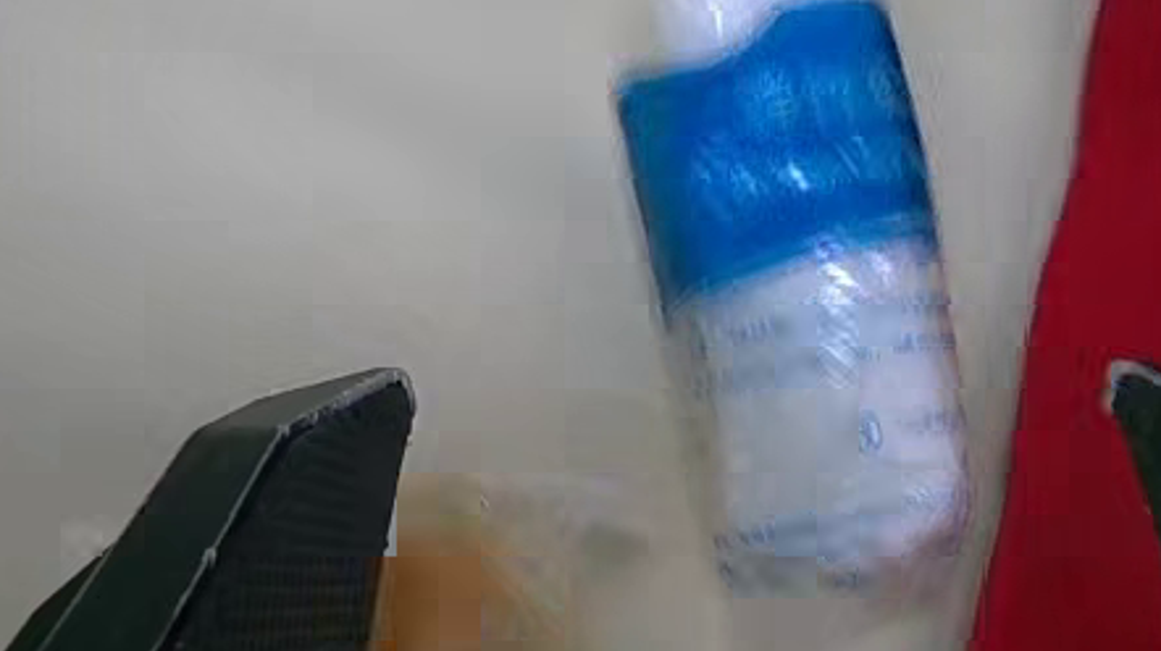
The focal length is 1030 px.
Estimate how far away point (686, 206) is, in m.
0.13
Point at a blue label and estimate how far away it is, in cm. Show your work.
Location: (781, 150)
Endpoints: (633, 181), (911, 115)
Apparent span = √((911 - 633)² + (181 - 115)²) = 286 px
True span ≈ 3.8 cm
Distance from the camera = focal length · true span / apparent span = 1030 · 3.8 / 286 = 13.7 cm
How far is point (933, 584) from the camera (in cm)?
14.8
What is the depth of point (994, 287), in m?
0.16
